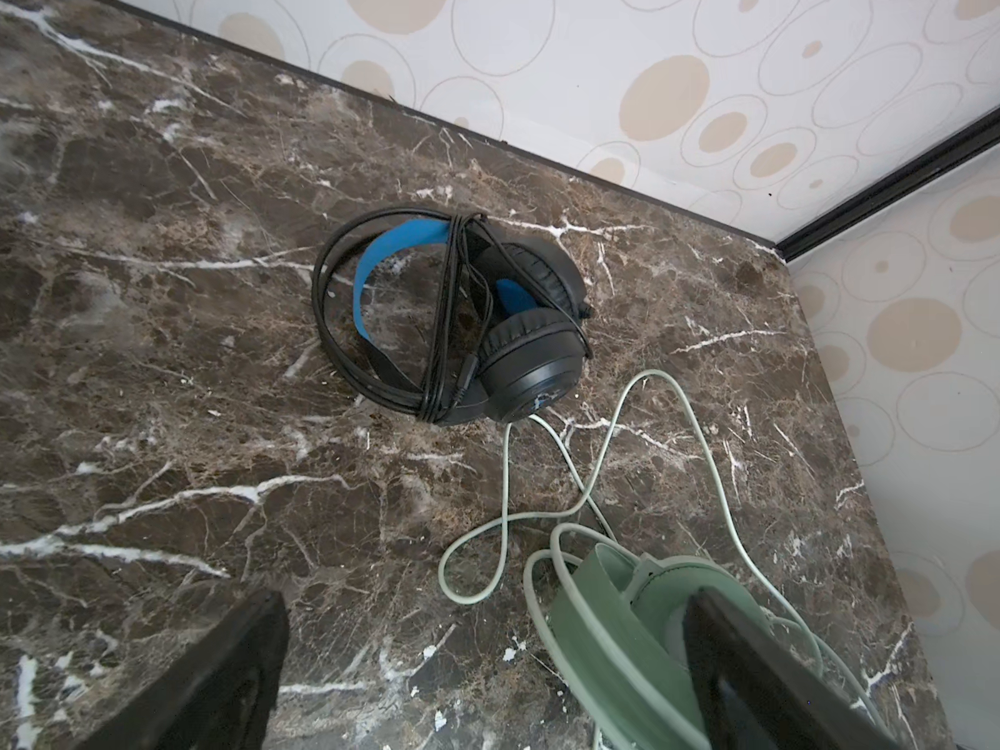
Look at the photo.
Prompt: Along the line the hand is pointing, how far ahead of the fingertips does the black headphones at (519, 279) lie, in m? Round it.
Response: 0.27

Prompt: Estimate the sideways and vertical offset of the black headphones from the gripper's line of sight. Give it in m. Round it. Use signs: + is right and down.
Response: 0.03, 0.00

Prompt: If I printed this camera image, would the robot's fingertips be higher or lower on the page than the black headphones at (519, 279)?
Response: lower

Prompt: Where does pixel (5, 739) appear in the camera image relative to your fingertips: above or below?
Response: below

